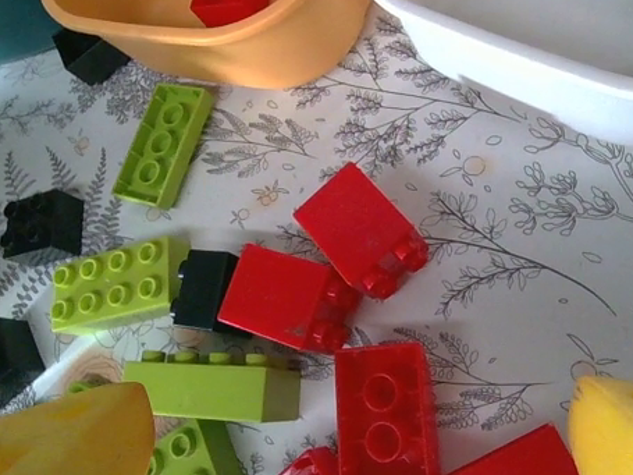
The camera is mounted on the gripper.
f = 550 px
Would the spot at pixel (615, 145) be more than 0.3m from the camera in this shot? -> no
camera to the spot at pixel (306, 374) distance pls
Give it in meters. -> 0.227m
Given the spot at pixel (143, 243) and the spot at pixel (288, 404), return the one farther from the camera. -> the spot at pixel (143, 243)
